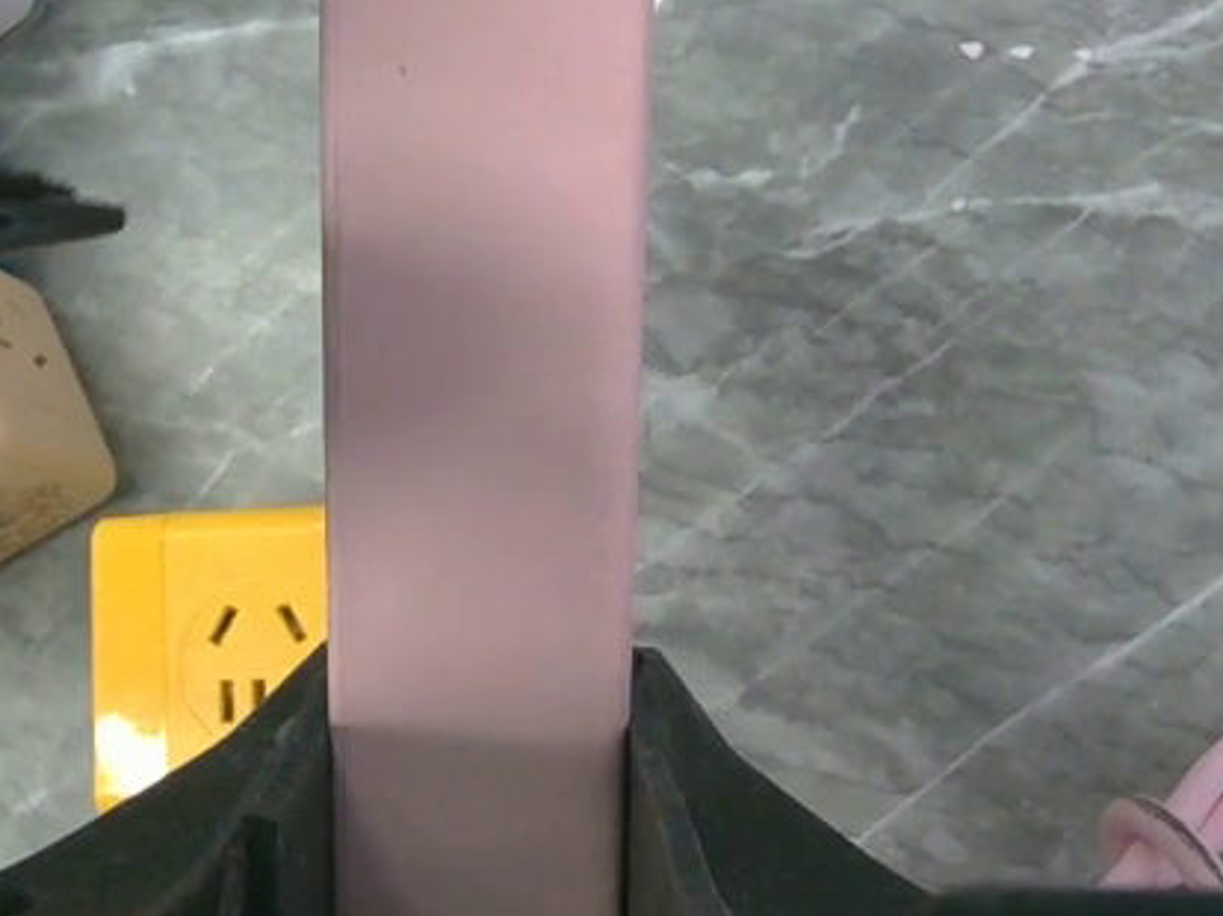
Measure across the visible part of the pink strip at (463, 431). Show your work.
Real span ≈ 2.6 cm
Opposite edges: (329, 431), (636, 431)
Span in the image = 636 - 329 = 307 px
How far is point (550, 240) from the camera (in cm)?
10.4
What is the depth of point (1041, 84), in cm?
28.4
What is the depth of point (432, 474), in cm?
10.8
